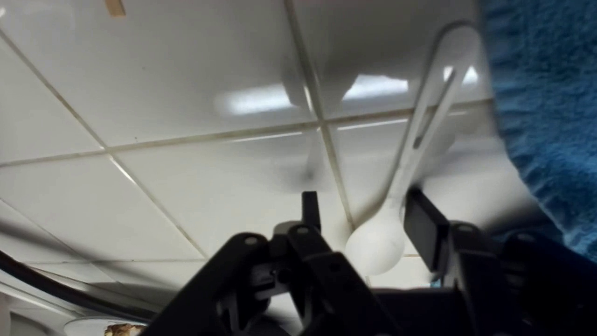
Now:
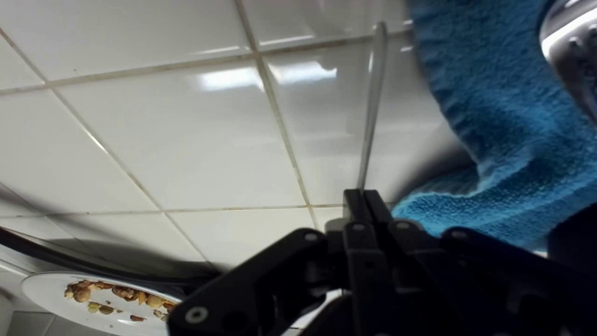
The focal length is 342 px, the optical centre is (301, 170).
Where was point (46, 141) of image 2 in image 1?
[99, 198]
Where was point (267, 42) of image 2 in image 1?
[334, 111]
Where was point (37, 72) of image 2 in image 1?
[98, 139]
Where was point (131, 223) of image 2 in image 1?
[174, 270]
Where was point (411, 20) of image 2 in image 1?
[491, 90]
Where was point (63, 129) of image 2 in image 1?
[117, 188]
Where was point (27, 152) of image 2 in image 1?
[80, 207]
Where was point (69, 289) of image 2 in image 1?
[109, 330]
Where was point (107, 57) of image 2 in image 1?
[168, 126]
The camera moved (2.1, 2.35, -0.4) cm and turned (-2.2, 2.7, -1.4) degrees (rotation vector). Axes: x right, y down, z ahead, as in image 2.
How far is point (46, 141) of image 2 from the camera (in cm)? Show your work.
Same point in image 1: (99, 198)
Lens distortion: small
Corrected for the turn = (99, 198) rotated by (2.2, -2.7, 1.4) degrees = (77, 180)
Disparity in y = 180 − 141 = 39 px
Pixels from centre = 180 − 170 = 10 px
Depth = (focal length × move down − pixels from centre × move ahead) ÷ disparity = (342 × 2.35 − 10 × (-0.4)) ÷ 39 = (803.7 − (-4)) ÷ 39 = 807.7 ÷ 39 = 20.7 cm
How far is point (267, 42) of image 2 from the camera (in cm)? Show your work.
Same point in image 1: (334, 111)
Lens distortion: small
Corrected for the turn = (334, 111) rotated by (2.2, -2.7, 1.4) degrees = (320, 98)
Disparity in y = 98 − 42 = 56 px
Pixels from centre = 98 − 170 = -72 px
Depth = (focal length × move down − pixels from centre × move ahead) ÷ disparity = (342 × 2.35 − (-72) × (-0.4)) ÷ 56 = (803.7 − 28.8) ÷ 56 = 774.9 ÷ 56 = 13.8 cm
